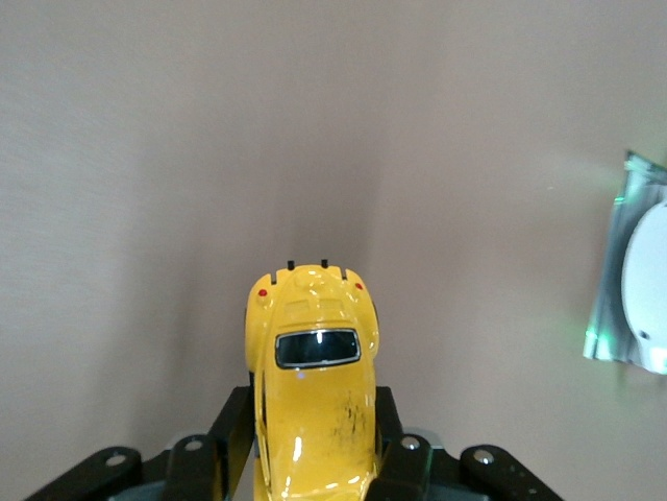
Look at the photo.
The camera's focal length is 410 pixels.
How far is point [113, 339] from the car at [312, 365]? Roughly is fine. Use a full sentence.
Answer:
distance from point [113, 339] to the car at [312, 365] is roughly 0.13 metres
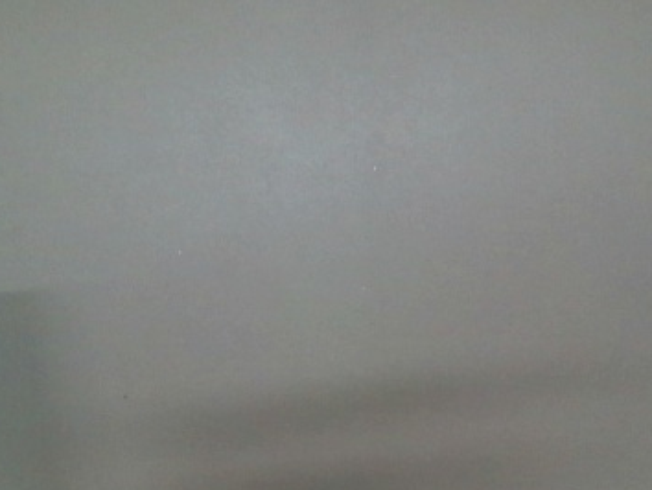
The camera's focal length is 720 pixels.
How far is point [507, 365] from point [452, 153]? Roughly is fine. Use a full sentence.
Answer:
distance from point [507, 365] to point [452, 153] is roughly 0.17 metres
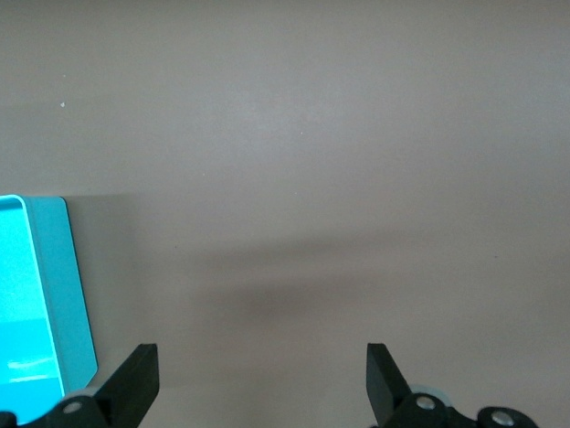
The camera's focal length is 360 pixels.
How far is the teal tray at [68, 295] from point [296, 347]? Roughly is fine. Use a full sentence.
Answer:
distance from the teal tray at [68, 295] to point [296, 347] is roughly 0.37 metres
